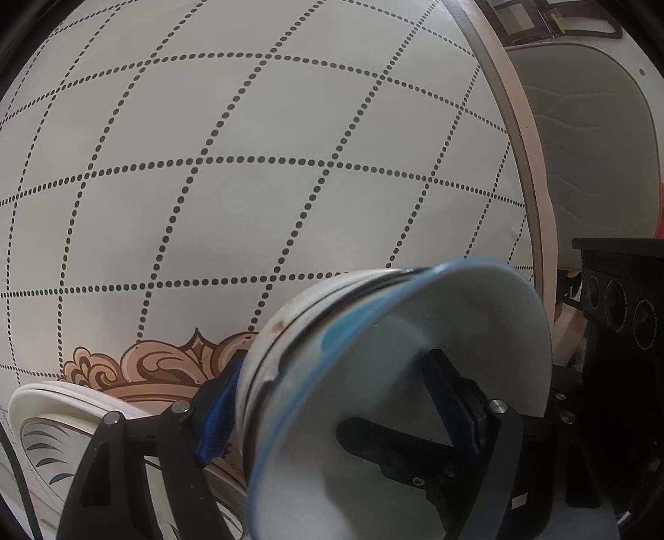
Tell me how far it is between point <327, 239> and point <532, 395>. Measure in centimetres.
14.0cm.
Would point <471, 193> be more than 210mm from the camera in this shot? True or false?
False.
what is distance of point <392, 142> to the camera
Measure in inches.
4.8in.
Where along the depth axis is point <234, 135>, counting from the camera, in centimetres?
9.8cm.
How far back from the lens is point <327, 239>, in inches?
4.9in.
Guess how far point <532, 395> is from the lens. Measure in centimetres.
10.1cm.
